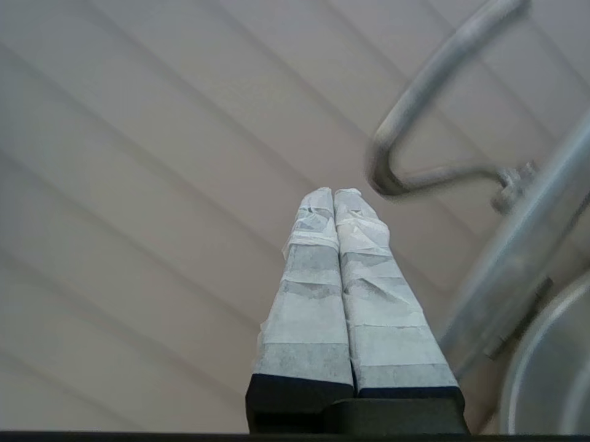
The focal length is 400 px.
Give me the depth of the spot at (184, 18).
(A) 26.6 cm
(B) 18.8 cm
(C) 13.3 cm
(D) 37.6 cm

(D)

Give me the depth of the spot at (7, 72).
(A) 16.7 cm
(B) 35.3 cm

(B)

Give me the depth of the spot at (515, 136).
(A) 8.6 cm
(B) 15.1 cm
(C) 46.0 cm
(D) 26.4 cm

(C)

